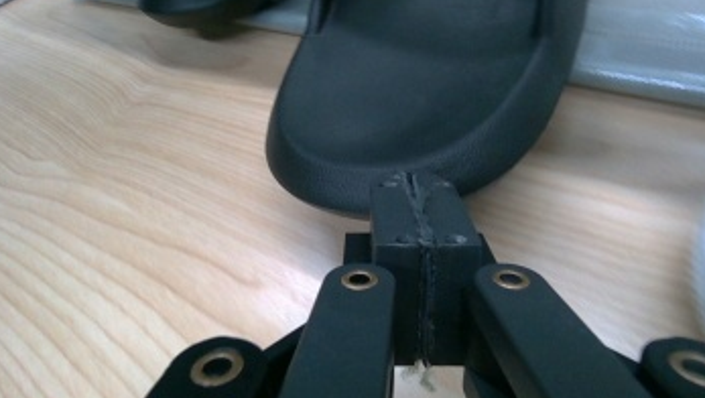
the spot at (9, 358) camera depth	17 cm.
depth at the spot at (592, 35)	17 cm.
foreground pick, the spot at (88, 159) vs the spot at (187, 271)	The spot at (187, 271).
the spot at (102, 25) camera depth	30 cm.
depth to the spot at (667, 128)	14 cm.
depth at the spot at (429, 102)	13 cm.
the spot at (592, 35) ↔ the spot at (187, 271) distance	18 cm.
